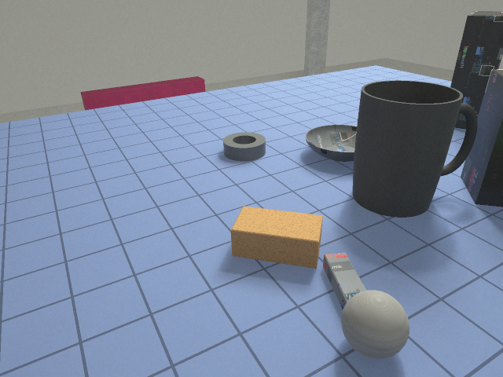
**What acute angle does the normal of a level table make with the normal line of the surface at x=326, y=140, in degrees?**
35

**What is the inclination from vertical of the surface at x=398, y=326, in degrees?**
39

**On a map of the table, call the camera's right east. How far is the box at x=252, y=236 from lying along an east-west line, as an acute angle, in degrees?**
14

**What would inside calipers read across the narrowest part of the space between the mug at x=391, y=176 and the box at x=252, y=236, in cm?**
7.4

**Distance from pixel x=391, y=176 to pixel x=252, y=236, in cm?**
14.5

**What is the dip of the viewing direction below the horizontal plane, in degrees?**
29

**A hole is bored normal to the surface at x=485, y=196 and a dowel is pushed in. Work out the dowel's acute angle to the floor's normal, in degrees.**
90

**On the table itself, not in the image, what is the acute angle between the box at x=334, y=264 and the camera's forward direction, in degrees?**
7

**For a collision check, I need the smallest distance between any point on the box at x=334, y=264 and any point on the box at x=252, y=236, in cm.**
0.5

